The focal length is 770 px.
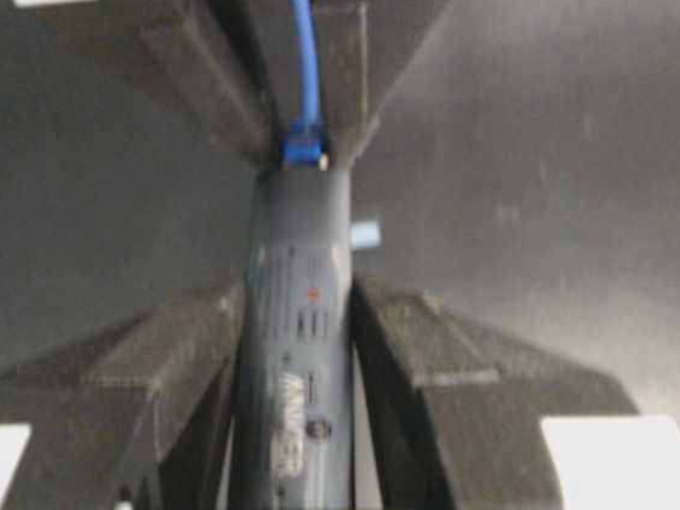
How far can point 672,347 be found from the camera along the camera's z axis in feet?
0.838

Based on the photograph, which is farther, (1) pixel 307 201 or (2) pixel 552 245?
(2) pixel 552 245

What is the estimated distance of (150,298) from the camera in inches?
9.90

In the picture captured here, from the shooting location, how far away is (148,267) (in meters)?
0.252

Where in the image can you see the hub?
[301, 359]

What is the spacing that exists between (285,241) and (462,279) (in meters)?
0.120

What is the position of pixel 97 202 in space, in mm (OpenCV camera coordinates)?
(-81, -17, 256)

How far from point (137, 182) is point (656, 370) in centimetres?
18.2

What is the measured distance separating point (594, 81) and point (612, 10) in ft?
0.089

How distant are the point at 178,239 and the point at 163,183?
0.79 inches

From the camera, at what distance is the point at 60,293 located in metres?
0.252

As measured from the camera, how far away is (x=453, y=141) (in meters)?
0.257

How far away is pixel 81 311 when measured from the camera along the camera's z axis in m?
0.252

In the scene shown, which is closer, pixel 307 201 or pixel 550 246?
pixel 307 201

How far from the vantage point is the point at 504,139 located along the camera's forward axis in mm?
257

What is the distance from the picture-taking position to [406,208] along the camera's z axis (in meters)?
0.255

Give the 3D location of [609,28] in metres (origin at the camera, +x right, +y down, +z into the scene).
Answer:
(0.091, -0.076, 0.261)

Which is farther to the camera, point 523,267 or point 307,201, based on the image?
point 523,267
